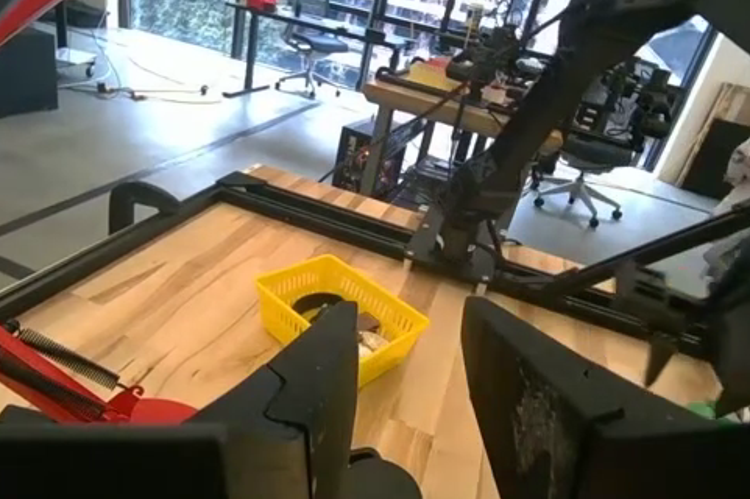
The gripper's vertical error to the yellow tray at (398, 346), expressed in its own frame, is 0.214 m down.
Counting only the direction the gripper points, the yellow tray at (398, 346) is ahead of the jaw tips by 0.320 m.
